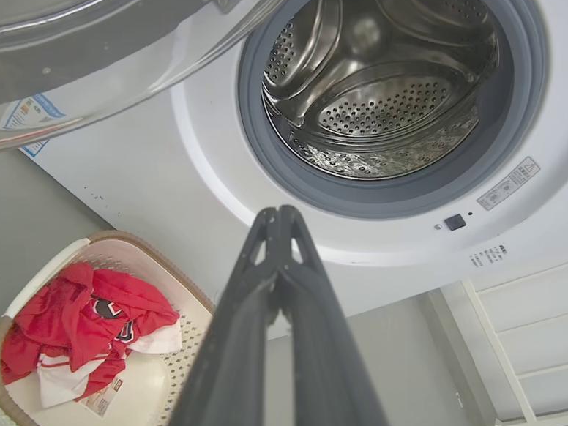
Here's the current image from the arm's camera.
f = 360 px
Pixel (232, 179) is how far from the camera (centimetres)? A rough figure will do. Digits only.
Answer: 51
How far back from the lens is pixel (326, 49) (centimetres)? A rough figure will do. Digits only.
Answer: 74
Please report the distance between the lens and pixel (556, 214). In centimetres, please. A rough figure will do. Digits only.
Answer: 45
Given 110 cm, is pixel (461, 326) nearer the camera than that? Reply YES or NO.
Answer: NO
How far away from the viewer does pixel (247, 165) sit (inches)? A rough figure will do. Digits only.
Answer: 20
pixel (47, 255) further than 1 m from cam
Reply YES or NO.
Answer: NO
